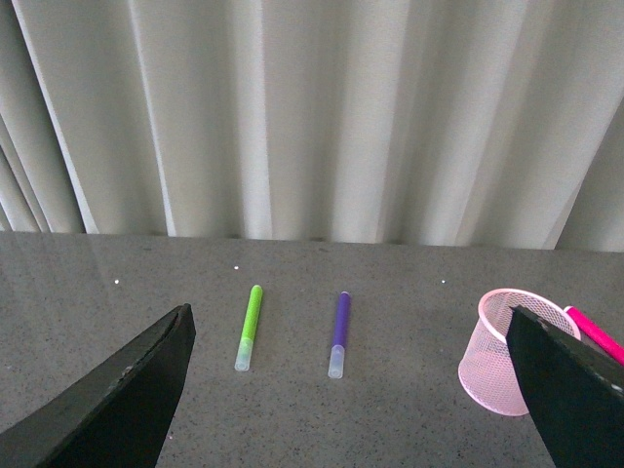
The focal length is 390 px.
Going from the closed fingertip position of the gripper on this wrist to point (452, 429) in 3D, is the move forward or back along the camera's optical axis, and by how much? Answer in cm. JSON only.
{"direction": "forward", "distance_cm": 27.6}

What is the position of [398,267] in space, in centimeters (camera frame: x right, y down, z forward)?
(13.5, 4.4, 60.6)

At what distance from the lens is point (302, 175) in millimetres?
605

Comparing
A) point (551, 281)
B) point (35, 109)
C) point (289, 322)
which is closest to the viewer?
point (289, 322)

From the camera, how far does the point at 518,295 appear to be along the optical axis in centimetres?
40.8

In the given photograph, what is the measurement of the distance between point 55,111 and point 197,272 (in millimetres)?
289

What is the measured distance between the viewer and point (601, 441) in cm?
7.2

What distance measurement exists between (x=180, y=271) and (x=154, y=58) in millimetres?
290

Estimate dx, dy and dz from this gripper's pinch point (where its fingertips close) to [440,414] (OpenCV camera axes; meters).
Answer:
(0.121, 0.156, 0.289)

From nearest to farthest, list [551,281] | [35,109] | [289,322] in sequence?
[289,322]
[35,109]
[551,281]

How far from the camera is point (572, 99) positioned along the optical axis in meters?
0.541

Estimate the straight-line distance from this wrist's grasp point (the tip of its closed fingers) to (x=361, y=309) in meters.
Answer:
0.427

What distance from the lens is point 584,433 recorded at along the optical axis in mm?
76

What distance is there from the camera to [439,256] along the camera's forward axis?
25.18 inches

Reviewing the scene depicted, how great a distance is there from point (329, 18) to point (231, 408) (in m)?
0.472

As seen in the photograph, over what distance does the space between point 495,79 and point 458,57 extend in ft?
0.189

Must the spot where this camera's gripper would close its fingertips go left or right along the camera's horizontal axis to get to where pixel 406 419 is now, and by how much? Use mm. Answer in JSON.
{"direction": "right", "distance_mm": 85}

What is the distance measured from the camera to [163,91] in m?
0.522

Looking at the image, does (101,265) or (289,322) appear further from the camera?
(101,265)

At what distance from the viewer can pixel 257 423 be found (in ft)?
1.225

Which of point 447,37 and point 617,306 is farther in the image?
point 617,306

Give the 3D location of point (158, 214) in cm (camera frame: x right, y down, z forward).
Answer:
(-26.3, -4.3, 66.6)

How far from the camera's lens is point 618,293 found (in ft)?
1.901

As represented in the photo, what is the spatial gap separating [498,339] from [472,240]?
1.186 ft

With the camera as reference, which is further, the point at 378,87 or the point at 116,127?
the point at 116,127

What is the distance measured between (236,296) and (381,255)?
9.69 inches

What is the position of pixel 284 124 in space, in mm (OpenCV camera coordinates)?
(-39, -162, 549)
